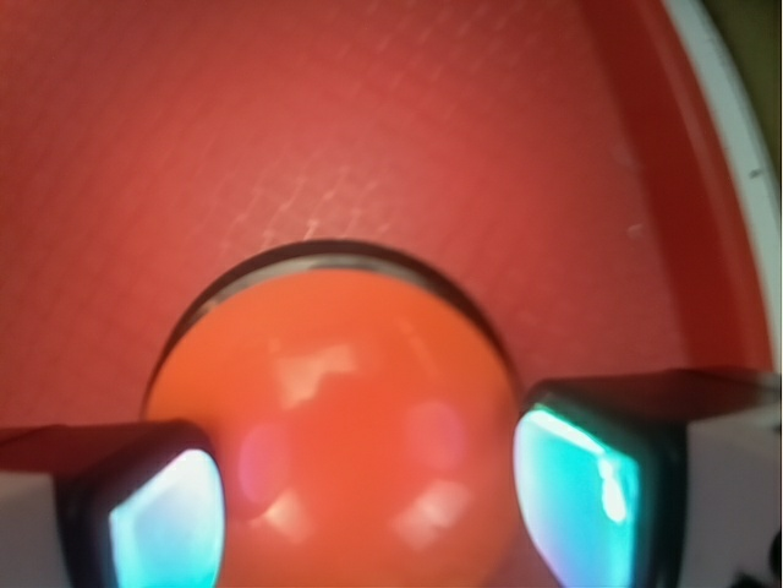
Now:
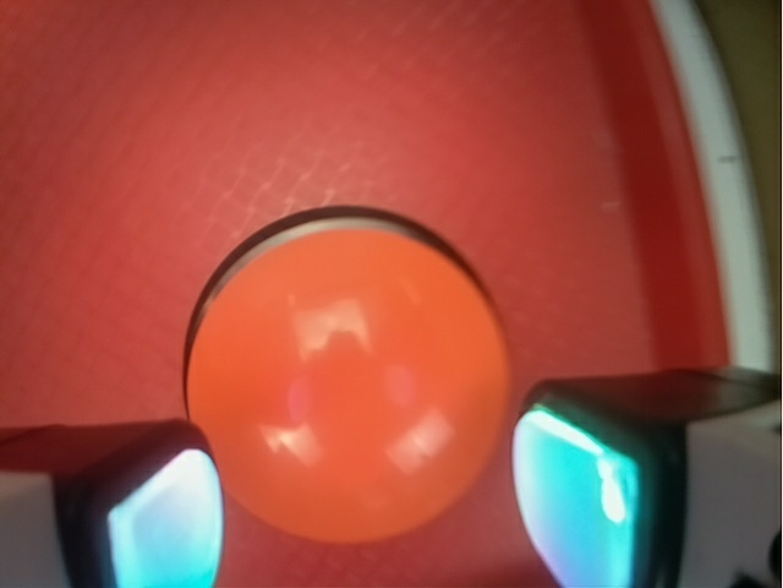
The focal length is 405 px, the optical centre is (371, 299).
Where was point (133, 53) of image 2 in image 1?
[101, 76]
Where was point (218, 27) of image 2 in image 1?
[191, 45]
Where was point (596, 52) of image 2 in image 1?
[611, 57]
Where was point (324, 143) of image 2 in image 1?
[308, 168]
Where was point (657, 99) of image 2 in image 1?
[684, 107]
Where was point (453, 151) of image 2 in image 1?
[453, 172]
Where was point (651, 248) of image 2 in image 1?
[684, 275]
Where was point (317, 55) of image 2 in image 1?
[299, 71]
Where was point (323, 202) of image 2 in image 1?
[307, 233]
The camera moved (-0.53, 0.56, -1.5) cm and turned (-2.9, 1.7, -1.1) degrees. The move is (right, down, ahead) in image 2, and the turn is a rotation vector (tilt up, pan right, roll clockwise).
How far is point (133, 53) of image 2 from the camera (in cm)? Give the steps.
Same point in image 1: (101, 76)
Lens distortion: too large to triangulate
Depth by eye ≈ 11.3 cm
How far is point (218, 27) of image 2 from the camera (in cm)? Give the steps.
Same point in image 1: (191, 45)
Lens distortion: too large to triangulate
Depth by eye ≈ 11.4 cm
